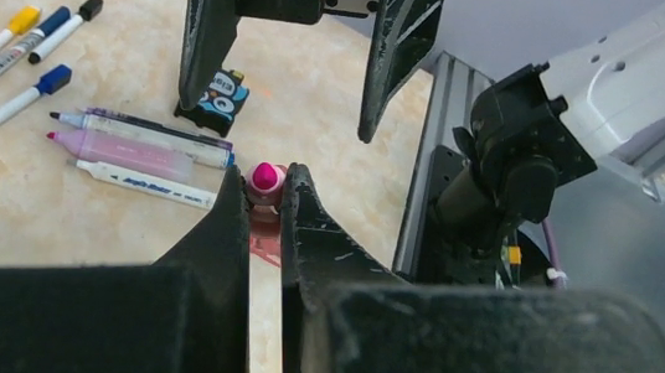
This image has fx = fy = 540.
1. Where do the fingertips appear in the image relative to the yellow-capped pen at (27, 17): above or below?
below
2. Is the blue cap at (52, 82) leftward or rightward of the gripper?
left
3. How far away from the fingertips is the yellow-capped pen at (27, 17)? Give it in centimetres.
36.8
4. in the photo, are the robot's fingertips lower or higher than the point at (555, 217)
higher
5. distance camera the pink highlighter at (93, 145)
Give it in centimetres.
37.3
